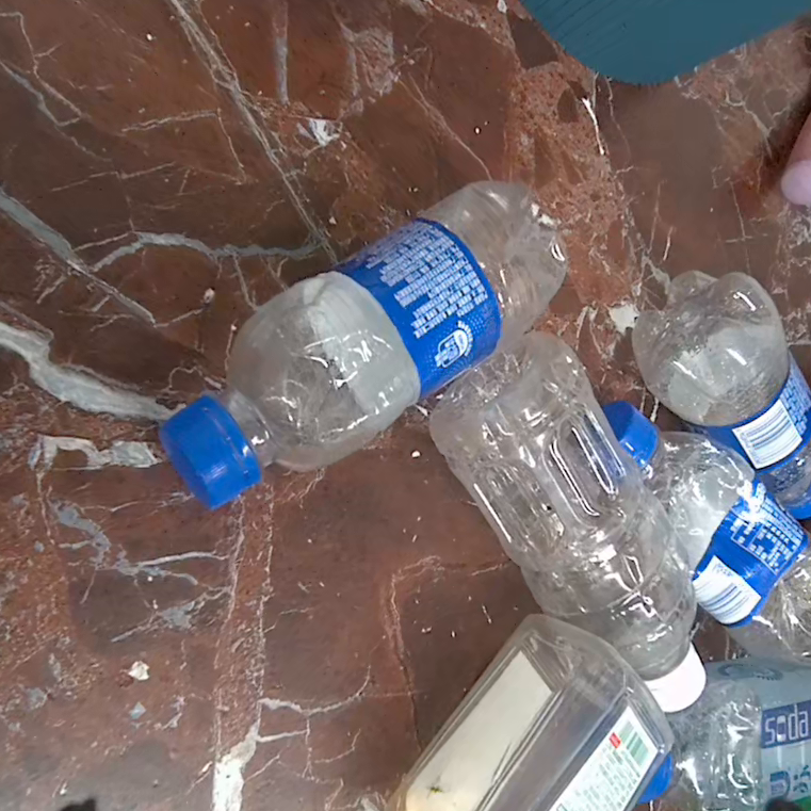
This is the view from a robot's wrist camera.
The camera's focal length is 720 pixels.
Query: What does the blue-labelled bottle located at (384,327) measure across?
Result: 0.048 m
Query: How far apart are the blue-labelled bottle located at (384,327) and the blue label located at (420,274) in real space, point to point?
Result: 0.024 m
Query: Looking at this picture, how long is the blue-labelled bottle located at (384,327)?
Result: 0.154 m
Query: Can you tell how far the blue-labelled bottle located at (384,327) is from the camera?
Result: 0.227 m
